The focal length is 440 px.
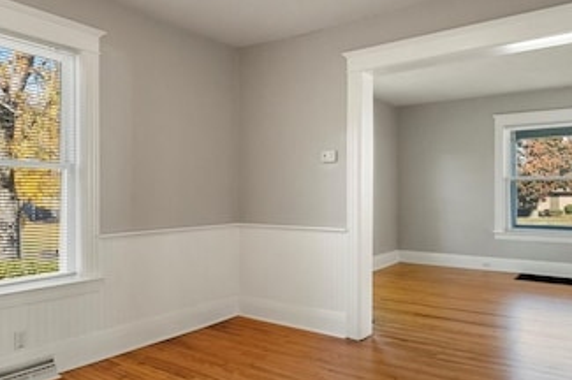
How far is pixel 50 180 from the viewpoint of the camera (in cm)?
310

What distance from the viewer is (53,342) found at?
299 cm

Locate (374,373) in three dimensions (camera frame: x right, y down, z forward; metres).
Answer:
(0.59, 1.23, 2.91)

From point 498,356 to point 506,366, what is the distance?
20cm

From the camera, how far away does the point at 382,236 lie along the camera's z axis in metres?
7.10

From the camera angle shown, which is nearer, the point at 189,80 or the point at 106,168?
the point at 106,168

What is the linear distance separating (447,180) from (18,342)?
6.14 meters

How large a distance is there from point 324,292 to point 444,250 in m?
3.93

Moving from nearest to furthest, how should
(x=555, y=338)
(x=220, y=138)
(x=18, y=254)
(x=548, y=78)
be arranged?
1. (x=18, y=254)
2. (x=555, y=338)
3. (x=220, y=138)
4. (x=548, y=78)

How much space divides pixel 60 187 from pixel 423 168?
18.6 feet

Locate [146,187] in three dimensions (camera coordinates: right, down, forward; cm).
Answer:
(-112, -1, 362)

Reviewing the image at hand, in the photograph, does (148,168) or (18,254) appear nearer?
(18,254)

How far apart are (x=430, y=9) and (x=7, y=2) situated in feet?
9.36

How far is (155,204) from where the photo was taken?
3.69 meters

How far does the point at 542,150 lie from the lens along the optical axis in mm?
6395

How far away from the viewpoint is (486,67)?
5137mm

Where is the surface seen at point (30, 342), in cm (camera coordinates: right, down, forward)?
(-165, 99, 288)

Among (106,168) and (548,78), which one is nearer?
(106,168)

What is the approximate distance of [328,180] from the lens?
3884mm

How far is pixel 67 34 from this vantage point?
122 inches

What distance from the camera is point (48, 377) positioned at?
286cm

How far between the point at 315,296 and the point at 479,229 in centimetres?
395

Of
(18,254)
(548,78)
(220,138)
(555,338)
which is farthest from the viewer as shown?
(548,78)
